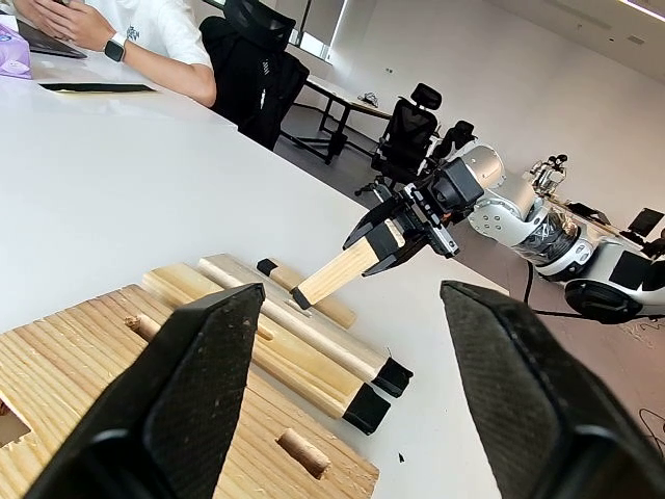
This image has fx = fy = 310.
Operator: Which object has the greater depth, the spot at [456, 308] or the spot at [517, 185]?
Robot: The spot at [517, 185].
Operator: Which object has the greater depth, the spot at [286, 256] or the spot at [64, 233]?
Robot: The spot at [286, 256].
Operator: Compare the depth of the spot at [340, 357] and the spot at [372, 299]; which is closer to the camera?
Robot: The spot at [340, 357].
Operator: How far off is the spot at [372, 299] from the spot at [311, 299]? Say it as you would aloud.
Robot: Fifteen centimetres.
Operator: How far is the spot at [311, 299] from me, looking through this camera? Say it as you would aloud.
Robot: Thirty centimetres.
